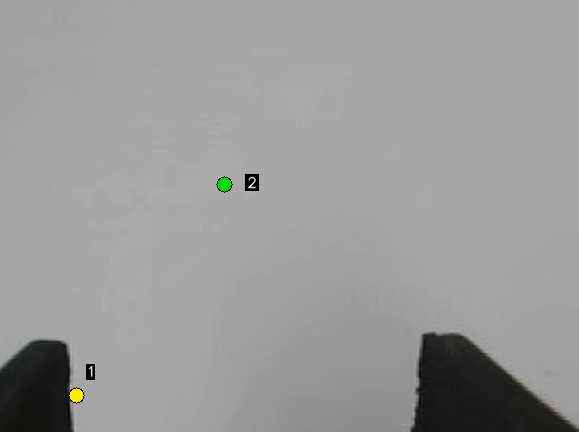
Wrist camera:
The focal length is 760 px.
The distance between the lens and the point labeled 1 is 15 inches.
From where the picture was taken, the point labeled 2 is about 18 inches away.
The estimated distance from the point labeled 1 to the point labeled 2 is 6 inches.
